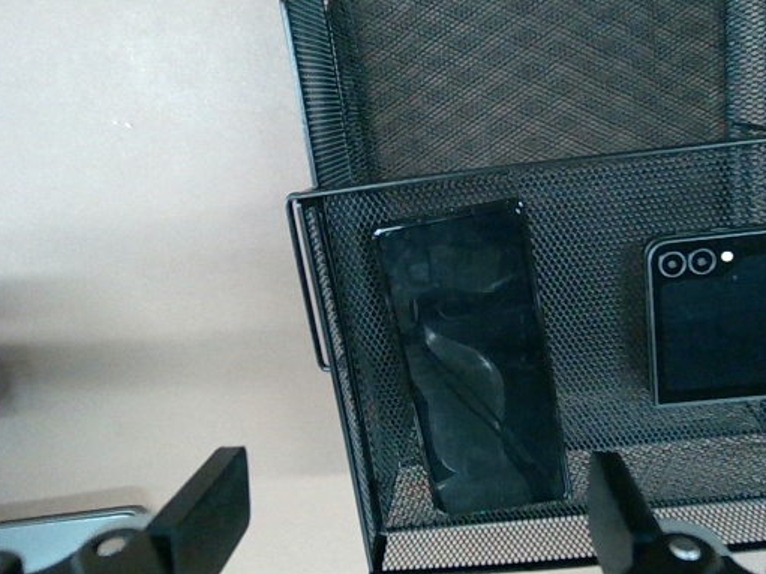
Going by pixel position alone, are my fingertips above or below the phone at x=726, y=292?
below
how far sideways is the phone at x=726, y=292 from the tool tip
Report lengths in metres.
right by 0.13 m
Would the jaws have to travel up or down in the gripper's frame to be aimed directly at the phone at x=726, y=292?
up
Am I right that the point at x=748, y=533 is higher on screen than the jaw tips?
no
